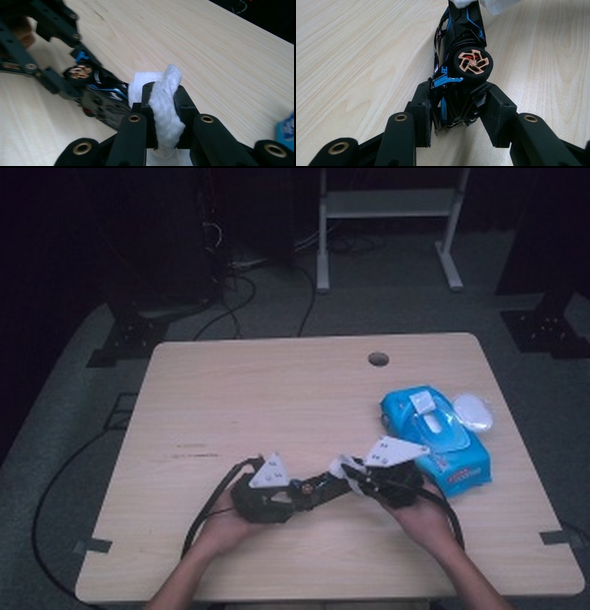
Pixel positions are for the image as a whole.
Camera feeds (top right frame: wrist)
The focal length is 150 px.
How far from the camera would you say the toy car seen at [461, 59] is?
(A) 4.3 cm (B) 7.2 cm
B
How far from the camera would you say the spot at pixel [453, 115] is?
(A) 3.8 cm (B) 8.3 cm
B
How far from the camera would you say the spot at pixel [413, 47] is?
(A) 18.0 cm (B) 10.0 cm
A
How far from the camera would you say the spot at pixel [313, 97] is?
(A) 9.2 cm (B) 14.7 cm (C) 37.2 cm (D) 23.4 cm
B
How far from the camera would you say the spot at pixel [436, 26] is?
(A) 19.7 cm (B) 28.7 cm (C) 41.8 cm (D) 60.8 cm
A
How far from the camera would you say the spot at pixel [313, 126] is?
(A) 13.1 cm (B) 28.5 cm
A
